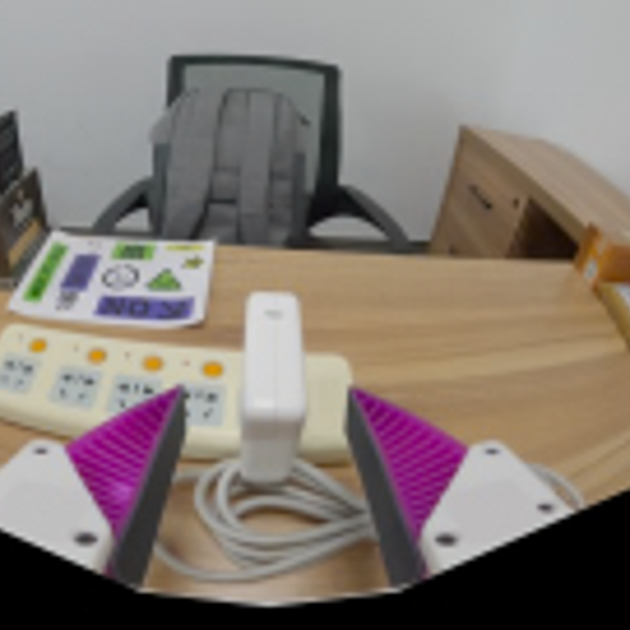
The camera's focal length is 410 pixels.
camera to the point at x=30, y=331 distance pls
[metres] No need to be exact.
0.25m

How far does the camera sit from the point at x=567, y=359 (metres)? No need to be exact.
0.37m

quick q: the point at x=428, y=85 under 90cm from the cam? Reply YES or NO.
NO

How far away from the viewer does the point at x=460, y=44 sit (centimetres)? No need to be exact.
124cm

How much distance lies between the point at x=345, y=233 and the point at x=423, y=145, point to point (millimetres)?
514mm

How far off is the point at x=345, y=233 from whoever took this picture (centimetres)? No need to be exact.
175cm

